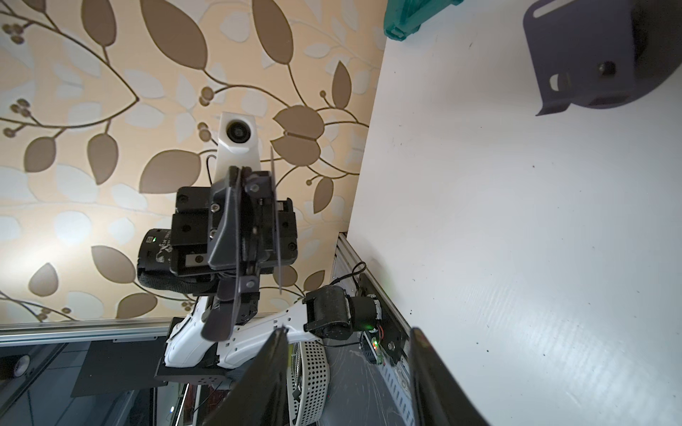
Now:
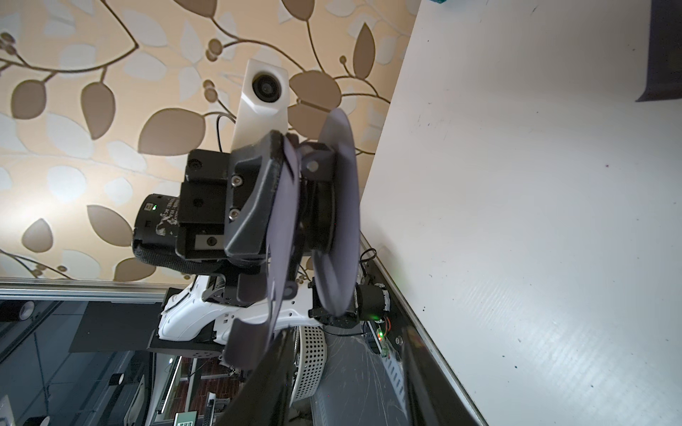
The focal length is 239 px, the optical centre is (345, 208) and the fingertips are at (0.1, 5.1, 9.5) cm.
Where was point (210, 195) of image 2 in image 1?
[196, 222]
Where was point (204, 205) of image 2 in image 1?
[191, 229]
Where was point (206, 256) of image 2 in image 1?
[195, 272]
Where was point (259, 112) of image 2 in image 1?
[233, 151]
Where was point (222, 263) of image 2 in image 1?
[214, 281]
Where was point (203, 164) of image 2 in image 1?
[189, 198]
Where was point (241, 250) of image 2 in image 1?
[220, 261]
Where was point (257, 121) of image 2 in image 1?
[232, 159]
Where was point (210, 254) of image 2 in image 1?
[199, 270]
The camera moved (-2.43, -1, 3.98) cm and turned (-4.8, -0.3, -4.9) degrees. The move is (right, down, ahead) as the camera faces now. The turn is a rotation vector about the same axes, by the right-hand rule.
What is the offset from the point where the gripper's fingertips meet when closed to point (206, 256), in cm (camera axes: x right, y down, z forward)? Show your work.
In image 1: (195, 272)
Lens distortion: small, but non-square pixels can throw off triangulation
Depth ≈ 18.3 cm
Right of the camera ≈ -10.7 cm
Down from the camera ≈ 3.4 cm
Offset = (right, down, depth) - fingertips = (-10.7, 3.4, 18.3) - (0.1, 5.1, 9.5) = (-10.8, -1.7, 8.8) cm
Between the fingers? no
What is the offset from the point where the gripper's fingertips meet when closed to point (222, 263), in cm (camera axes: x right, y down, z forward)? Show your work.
In image 1: (214, 281)
Lens distortion: small, but non-square pixels can throw off triangulation
Depth ≈ 19.5 cm
Right of the camera ≈ -10.1 cm
Down from the camera ≈ 4.2 cm
Offset = (right, down, depth) - fingertips = (-10.1, 4.2, 19.5) - (0.1, 5.1, 9.5) = (-10.2, -0.9, 10.0) cm
Between the fingers? no
